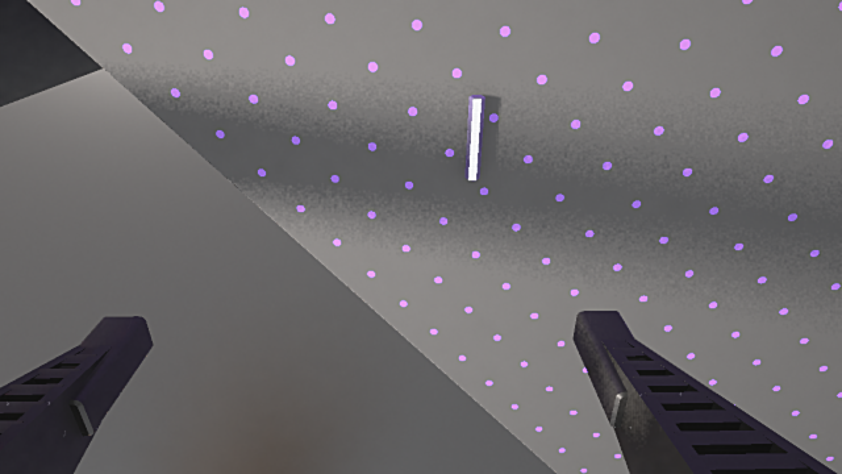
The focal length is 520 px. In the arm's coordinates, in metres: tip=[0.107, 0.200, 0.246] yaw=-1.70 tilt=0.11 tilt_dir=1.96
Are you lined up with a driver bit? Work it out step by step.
Driver bit: at (474, 137)
Where the gripper would land: (426, 87)
Offset right in the picture ≈ 0.025 m
Offset up in the picture ≈ -0.023 m
Picture right, in the arm's axes = (cos(yaw), sin(yaw)) = (cos(-1.70), sin(-1.70)) = (-0.129, -0.992)
Picture up, in the arm's axes = (-sin(yaw), cos(yaw)) = (0.992, -0.129)
Move = offset right × picture right + offset up × picture up = 0.025 × (-0.129, -0.992) + (-0.023) × (0.992, -0.129) = (-0.026, -0.022) m
New position = tip + move = (0.107, 0.200) + (-0.026, -0.022) = (0.081, 0.178) m
Distance to move = √((-0.026)² + (-0.022)²) = 0.034 m
Lined up (within 0.02 m)? 0.034 ≥ 0.02, so no
